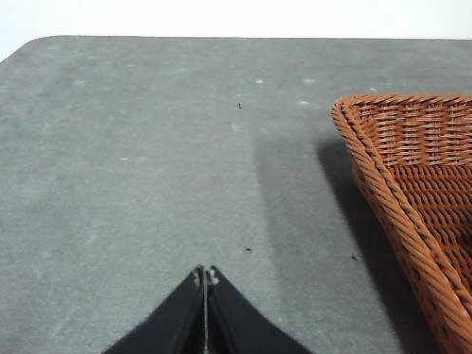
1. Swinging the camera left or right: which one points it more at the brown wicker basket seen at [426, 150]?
right
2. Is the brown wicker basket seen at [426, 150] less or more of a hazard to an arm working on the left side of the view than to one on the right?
less
